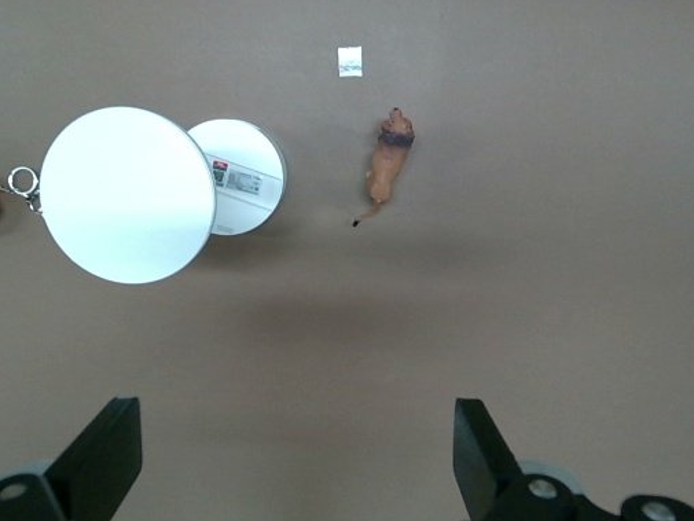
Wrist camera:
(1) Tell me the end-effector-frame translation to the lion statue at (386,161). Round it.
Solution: 6 centimeters right, 8 centimeters up, 36 centimeters forward
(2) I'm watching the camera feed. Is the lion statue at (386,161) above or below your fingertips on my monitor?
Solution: above
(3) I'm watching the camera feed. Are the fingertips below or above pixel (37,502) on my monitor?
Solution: above
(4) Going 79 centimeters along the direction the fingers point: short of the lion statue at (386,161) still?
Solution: nope
